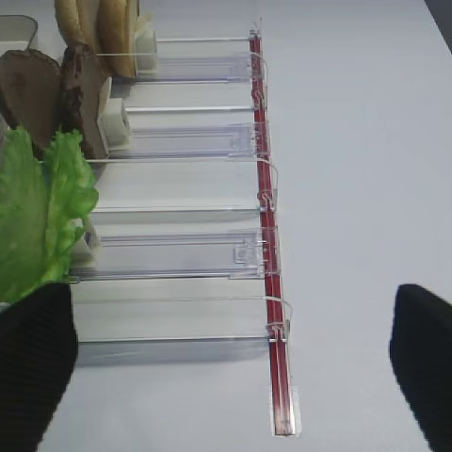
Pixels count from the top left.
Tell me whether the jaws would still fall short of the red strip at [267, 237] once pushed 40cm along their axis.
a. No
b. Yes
a

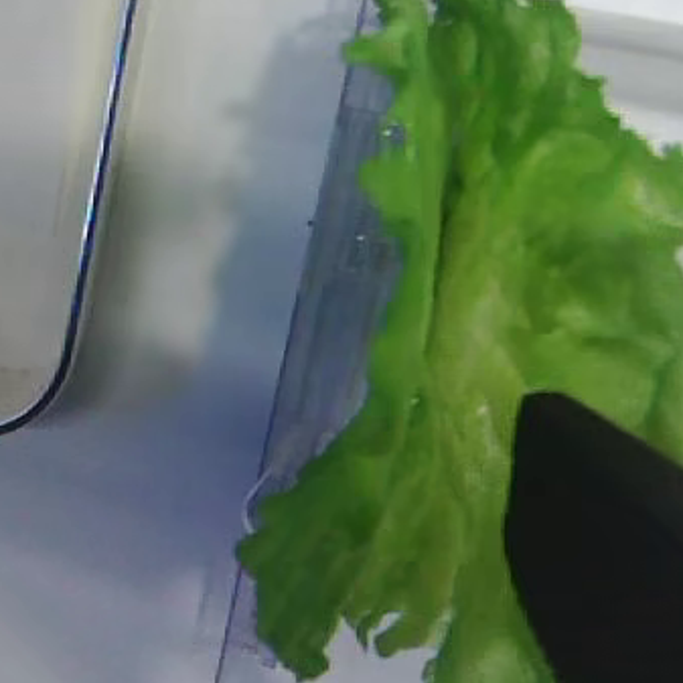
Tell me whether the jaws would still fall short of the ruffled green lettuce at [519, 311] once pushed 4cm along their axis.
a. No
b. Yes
a

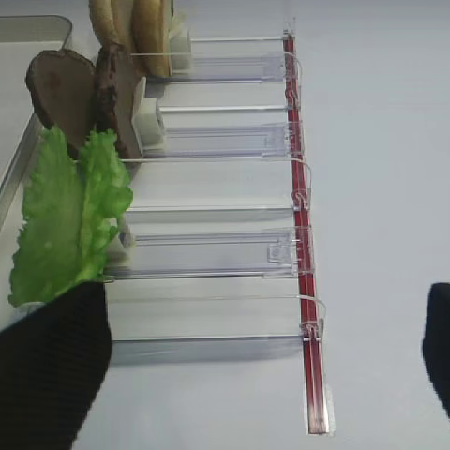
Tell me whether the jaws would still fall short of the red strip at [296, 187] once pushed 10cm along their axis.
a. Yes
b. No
a

